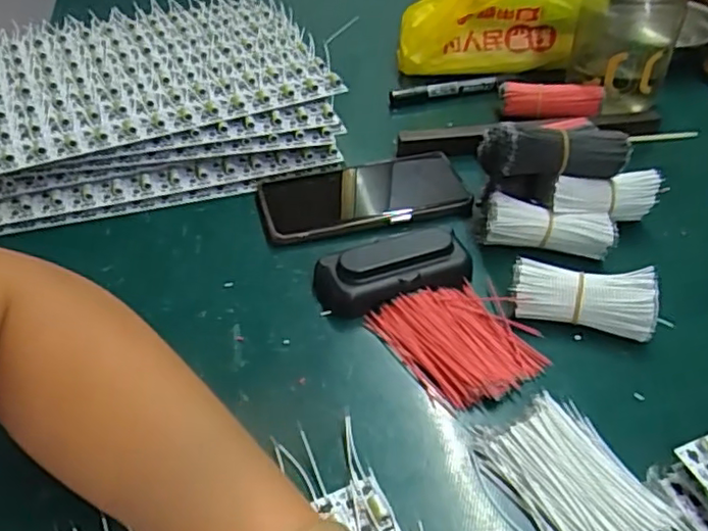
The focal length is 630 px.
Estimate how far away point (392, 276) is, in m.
0.422
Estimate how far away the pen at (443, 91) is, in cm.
63.8
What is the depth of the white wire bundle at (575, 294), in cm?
41.2
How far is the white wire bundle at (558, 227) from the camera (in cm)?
46.2
